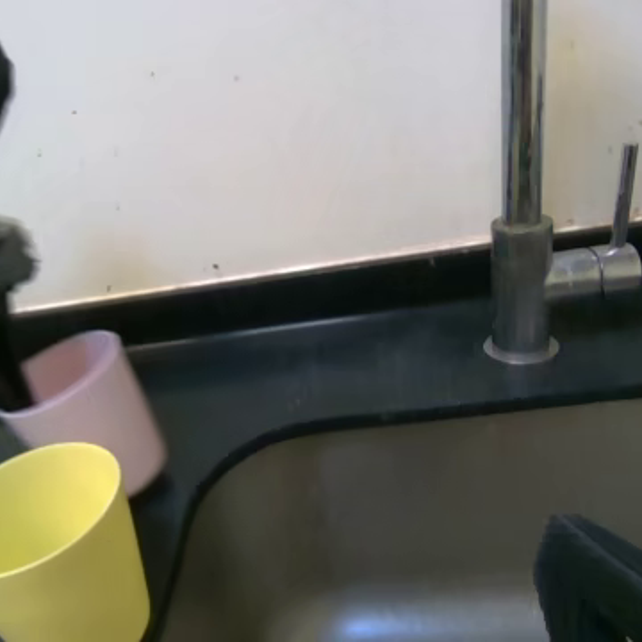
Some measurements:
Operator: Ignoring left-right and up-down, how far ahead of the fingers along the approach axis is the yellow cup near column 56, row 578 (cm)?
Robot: approximately 7.6cm
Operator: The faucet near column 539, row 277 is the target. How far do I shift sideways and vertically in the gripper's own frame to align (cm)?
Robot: right: 18.0cm / down: 7.5cm
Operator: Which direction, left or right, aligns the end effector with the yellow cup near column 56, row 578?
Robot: left
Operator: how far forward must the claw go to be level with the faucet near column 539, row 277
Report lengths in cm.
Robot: approximately 28.3cm
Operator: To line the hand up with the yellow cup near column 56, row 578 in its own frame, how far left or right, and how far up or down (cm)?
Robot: left: 7.6cm / down: 11.0cm
